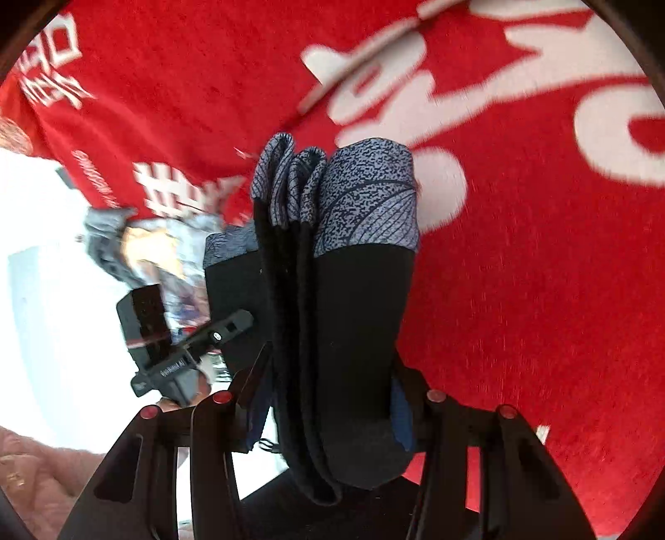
- Do you have the pants in sight?
- yes
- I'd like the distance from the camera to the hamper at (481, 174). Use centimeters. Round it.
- not in this picture
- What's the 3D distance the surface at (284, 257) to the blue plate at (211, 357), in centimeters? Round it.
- not in view
- Give an estimate of the distance between the surface at (302, 62) and the surface at (213, 340). Use centimeters. Round it.
- 29 cm
